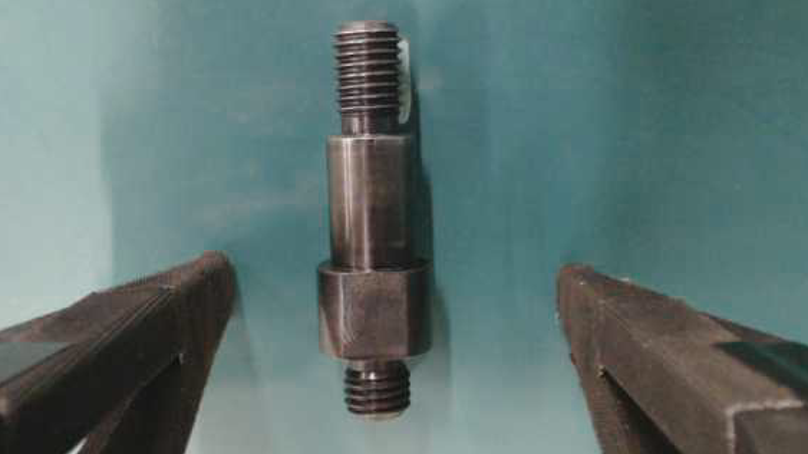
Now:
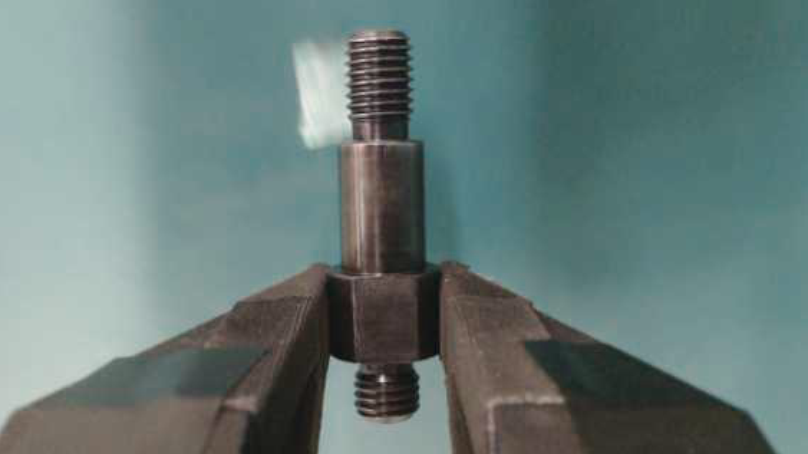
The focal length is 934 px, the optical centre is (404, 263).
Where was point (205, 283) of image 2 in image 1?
hidden
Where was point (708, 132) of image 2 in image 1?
[791, 115]
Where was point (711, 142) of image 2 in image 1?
[793, 126]
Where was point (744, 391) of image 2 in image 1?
out of view
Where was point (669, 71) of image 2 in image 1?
[750, 43]
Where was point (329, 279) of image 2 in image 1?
moved
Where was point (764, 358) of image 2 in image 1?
out of view
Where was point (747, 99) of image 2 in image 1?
out of view
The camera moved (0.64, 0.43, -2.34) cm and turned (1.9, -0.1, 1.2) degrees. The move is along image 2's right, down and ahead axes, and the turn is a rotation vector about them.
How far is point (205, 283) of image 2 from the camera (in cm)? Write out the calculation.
In image 1: hidden, so can't triangulate
Depth by eye ≈ 18.9 cm
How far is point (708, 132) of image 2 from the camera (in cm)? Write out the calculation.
In image 1: (791, 115)
Lens distortion: small
Without the rotation = (791, 115) rotated by (-1.9, 0.1, -1.2) degrees = (788, 138)
Parallax in x = 788 - 708 = 80 px
Pixels from centre = 788 - 404 = 384 px
Depth = (focal length * move right - pixels from centre * move ahead) / parallax = (934 * 0.64 - 384 * (-2.34)) / 80 = (597.76 - (-898.56)) / 80 = 1496.32 / 80 = 18.7 cm
